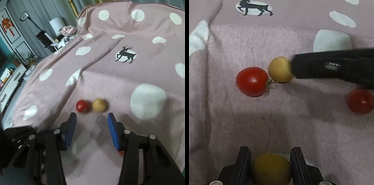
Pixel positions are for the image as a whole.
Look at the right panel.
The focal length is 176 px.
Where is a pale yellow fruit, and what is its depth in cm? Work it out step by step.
Position in the image: (280, 68)
Opposite edges: (277, 57), (281, 83)
Size in the image = √((281 - 277)² + (83 - 57)²) = 26 px
Real size ≈ 2.7 cm
Distance = focal length · real size / size in the image = 176 · 2.7 / 26 = 18.3 cm
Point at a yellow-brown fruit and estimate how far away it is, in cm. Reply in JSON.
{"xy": [271, 173], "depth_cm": 10.0}
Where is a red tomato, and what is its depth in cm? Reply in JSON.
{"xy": [252, 81], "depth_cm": 15.4}
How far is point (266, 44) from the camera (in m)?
0.196
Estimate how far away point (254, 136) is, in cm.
14.2
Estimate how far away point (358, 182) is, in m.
0.129
